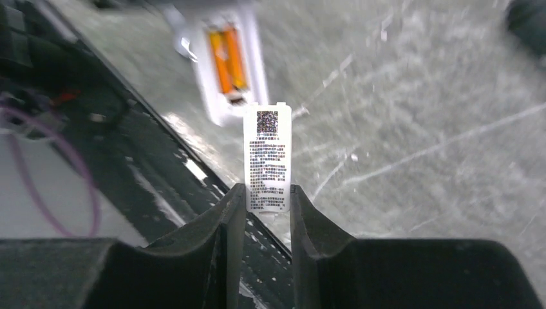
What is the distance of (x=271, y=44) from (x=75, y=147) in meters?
0.286

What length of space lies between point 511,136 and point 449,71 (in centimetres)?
9.9

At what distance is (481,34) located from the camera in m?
0.306

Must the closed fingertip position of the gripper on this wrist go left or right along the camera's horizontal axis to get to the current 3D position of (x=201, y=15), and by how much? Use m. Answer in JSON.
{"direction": "left", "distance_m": 0.043}

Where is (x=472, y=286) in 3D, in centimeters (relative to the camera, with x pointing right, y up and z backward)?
(2.1, -1.4, -3.0)

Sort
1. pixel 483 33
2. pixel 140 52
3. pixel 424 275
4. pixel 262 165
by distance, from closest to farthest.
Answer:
pixel 424 275, pixel 262 165, pixel 483 33, pixel 140 52

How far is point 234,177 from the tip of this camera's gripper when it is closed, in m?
0.201

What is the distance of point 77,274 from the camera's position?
31 millimetres

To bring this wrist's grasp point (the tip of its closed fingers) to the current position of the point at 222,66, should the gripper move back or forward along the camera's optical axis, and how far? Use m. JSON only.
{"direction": "forward", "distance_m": 0.045}

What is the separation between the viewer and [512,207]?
1.017ft

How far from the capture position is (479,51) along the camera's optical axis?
30.7 centimetres

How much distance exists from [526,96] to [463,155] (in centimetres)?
9.1

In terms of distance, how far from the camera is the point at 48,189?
1.209 ft

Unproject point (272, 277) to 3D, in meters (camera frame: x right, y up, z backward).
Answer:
(-0.007, -0.152, -0.342)

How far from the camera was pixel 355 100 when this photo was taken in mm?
324

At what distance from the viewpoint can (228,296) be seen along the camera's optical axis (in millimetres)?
91

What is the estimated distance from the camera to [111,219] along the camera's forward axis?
360 mm

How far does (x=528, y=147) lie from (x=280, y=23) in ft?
1.025

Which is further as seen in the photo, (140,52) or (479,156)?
(140,52)

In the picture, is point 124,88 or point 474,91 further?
point 124,88

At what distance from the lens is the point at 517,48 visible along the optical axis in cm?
30.3

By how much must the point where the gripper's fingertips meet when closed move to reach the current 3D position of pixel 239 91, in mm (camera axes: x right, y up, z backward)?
(-23, 64, -55)

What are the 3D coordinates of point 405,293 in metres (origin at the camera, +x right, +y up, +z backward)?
(0.014, -0.015, -0.029)

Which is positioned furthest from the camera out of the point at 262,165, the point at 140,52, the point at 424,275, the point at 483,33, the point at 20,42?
the point at 140,52

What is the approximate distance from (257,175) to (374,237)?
240mm

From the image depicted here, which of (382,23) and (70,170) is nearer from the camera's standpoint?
(382,23)

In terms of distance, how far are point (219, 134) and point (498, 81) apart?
323 mm
